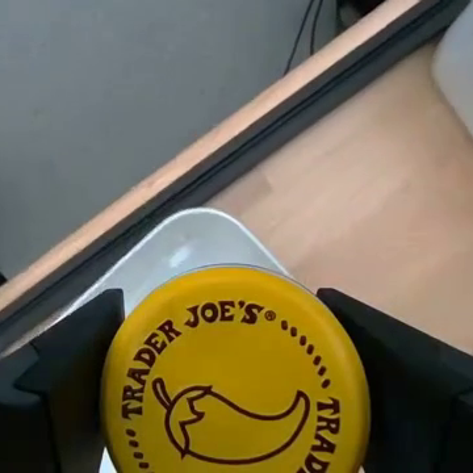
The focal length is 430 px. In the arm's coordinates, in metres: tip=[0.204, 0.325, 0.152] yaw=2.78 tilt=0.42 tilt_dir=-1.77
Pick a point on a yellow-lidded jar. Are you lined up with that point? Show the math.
Yellow-lidded jar: pixel (235, 392)
Spot straight below the gripper: (218, 314)
Error right in the picture ≈ 0.001 m
Error up in the picture ≈ -0.009 m
Picture right, in the arm's axes = (cos(yaw), sin(yaw)) = (cos(2.78), sin(2.78)) = (-0.935, 0.354)
Picture up, in the arm's axes = (-sin(yaw), cos(yaw)) = (-0.354, -0.935)
Move = error right × picture right + error up × picture up = 0.001 × (-0.935, 0.354) + (-0.009) × (-0.354, -0.935) = (0.002, 0.009) m
Target = tip + move = (0.204, 0.325) + (0.002, 0.009) = (0.206, 0.334) m
Distance to move = √(0.002² + 0.009²) = 0.009 m
Lined up (within 0.02 m)? 0.009 < 0.02, so yes
